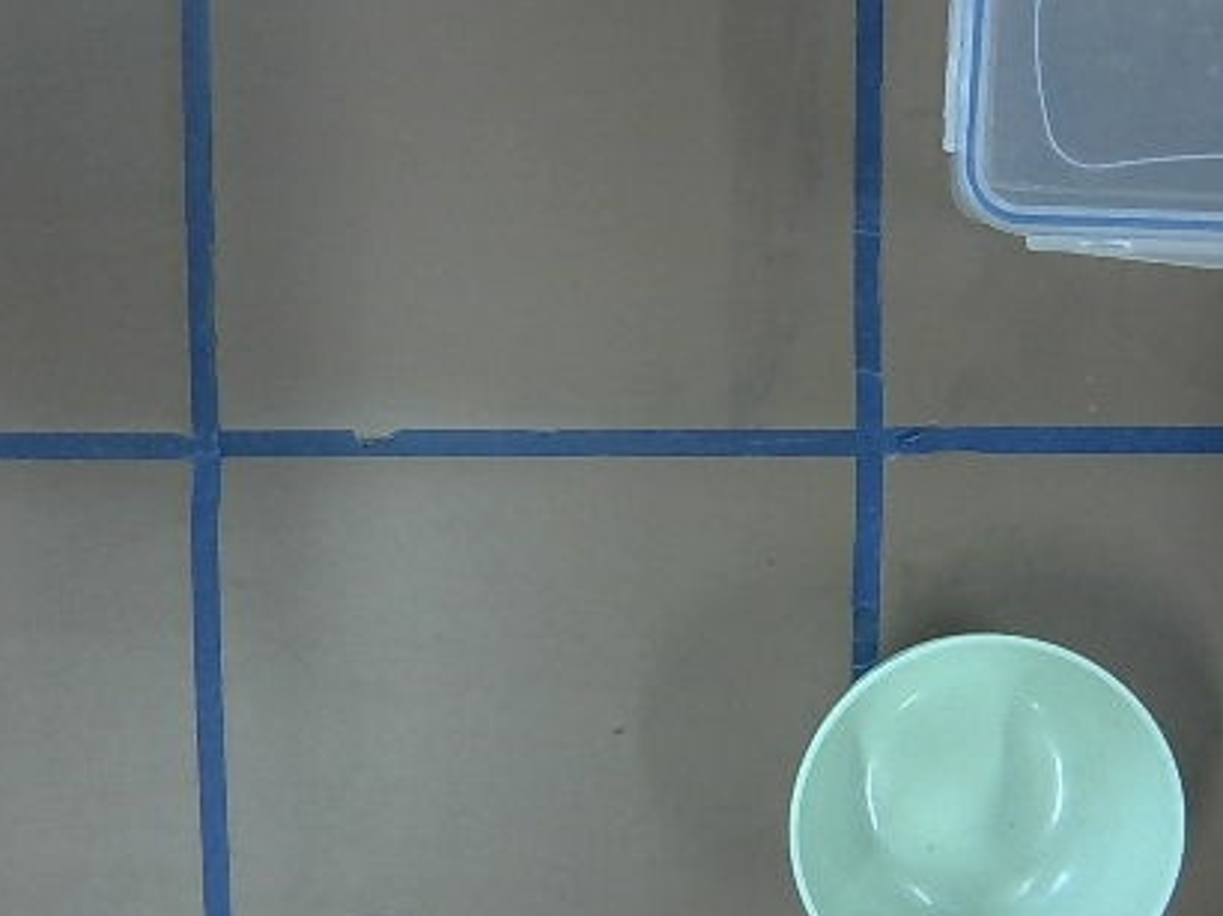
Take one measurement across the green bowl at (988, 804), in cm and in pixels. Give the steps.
True size ≈ 13.4 cm
Edge pixels: (791, 827), (1182, 827)
Size in pixels = 1182 − 791 = 391 px
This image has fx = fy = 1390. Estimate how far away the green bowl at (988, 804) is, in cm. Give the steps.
Distance from the camera = focal length × true size ÷ size in pixels = 1390 × 13.4 ÷ 391 = 47.6 cm
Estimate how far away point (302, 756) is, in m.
0.526
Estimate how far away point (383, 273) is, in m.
0.510
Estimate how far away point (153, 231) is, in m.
0.508
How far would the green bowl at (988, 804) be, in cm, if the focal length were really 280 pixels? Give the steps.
Distance from the camera = focal length × true size ÷ size in pixels = 280 × 13.4 ÷ 391 = 9.6 cm
